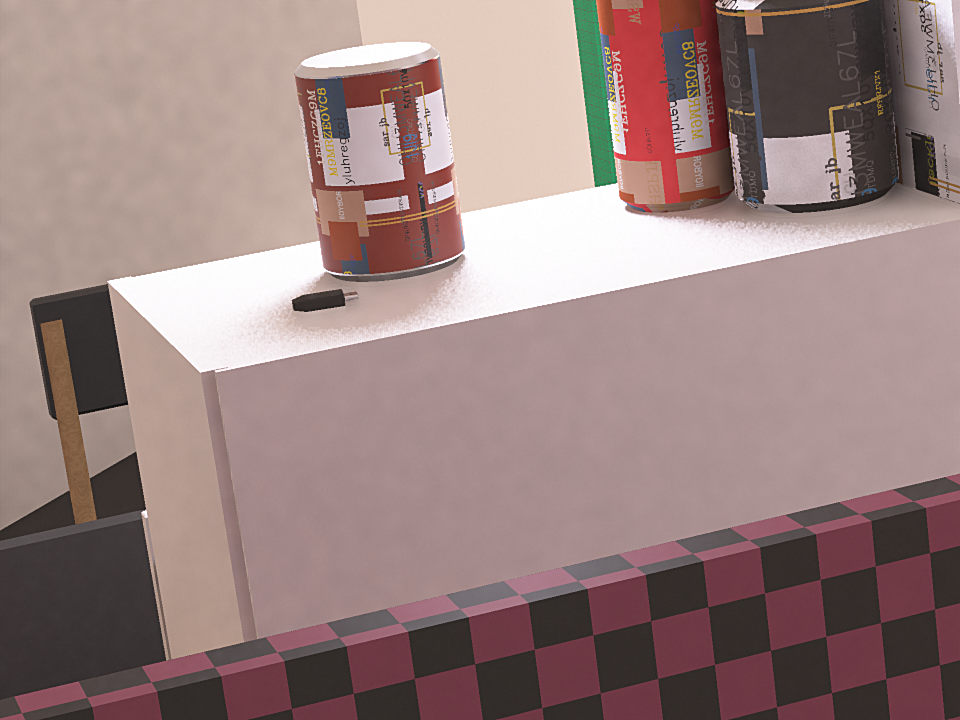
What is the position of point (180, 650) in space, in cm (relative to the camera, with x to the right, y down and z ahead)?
(-16.2, 15.7, 142.0)

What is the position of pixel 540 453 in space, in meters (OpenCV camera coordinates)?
(0.029, 0.044, 1.245)

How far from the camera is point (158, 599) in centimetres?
159.9

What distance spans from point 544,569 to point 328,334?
15.5 centimetres

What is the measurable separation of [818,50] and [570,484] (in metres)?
0.26

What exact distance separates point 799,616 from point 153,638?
3.590 ft

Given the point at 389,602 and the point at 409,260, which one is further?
the point at 409,260

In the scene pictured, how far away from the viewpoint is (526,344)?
4.039ft

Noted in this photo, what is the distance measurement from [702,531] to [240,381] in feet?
0.81

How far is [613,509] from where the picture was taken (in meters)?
1.26

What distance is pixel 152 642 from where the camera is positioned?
1755 millimetres

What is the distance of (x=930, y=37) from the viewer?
1315mm

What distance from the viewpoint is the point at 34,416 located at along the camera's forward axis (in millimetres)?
5383

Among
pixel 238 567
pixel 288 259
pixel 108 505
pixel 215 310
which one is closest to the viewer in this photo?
pixel 238 567

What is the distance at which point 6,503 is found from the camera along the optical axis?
17.385ft

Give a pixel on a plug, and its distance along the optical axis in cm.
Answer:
[322,300], 127.6 cm

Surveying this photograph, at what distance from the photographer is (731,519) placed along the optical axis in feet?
4.21
